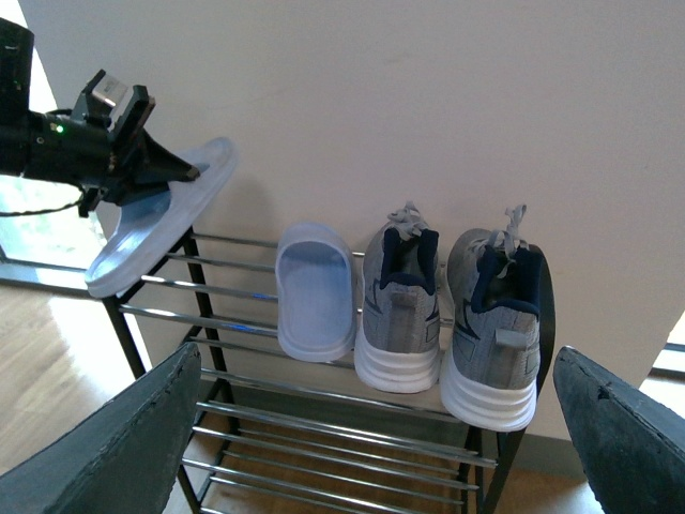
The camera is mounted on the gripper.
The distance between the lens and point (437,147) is 517mm.
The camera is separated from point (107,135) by 376mm.
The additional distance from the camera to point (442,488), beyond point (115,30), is 323mm.
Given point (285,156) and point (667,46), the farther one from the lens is point (285,156).
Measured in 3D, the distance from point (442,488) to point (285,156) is 711mm.
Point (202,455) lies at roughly 944mm from the camera.
